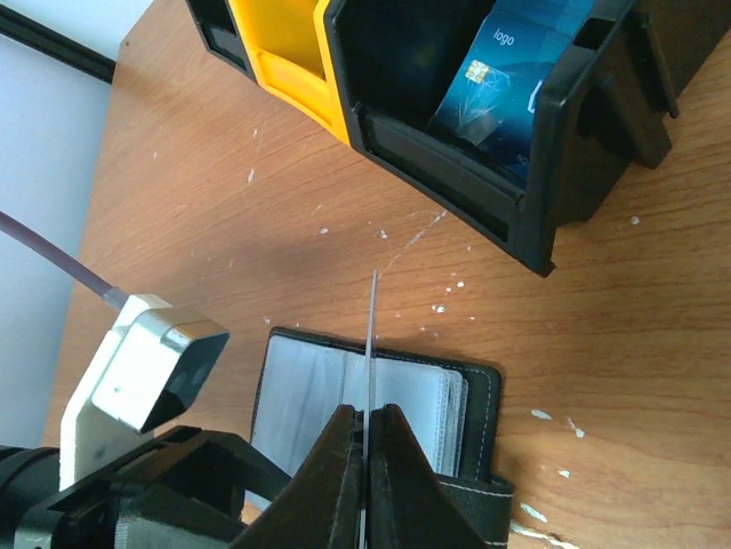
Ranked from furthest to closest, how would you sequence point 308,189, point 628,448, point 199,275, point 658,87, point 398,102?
point 199,275, point 308,189, point 398,102, point 628,448, point 658,87

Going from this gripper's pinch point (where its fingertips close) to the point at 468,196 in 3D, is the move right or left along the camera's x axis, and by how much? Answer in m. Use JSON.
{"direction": "right", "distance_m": 0.038}

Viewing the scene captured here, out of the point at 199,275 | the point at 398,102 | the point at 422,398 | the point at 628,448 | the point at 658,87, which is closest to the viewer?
the point at 658,87

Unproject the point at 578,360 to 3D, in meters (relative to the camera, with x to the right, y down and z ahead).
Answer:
(0.079, 0.033, 0.164)

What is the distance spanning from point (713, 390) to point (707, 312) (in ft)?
0.079

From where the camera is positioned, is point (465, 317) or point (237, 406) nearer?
point (465, 317)

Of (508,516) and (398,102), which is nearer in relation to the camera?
(508,516)

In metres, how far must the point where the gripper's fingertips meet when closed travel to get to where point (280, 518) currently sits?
0.045

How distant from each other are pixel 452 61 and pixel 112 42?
0.740 metres

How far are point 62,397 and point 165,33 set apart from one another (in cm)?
47.7

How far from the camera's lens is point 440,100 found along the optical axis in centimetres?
22.5

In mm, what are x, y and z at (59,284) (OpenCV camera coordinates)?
(-458, 18, 665)

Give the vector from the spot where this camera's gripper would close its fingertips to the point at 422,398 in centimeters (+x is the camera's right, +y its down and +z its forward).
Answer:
(2.3, 2.1, 9.4)

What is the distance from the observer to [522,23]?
0.191 metres

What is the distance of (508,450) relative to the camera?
0.174m

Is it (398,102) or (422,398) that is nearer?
(422,398)

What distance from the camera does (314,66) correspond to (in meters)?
0.301

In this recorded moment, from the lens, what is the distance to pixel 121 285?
48.9 cm

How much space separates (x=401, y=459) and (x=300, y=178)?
25.9 cm

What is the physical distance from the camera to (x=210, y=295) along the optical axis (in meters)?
0.353

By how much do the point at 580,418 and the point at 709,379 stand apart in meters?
0.042

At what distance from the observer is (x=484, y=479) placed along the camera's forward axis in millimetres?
174

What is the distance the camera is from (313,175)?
11.65 inches

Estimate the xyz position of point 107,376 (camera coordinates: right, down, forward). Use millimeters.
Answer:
(-97, 39, 167)

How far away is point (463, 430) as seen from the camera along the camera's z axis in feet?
0.601

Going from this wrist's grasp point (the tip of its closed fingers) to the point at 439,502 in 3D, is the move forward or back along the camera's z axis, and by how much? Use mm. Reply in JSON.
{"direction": "back", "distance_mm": 39}

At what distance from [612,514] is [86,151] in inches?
32.82
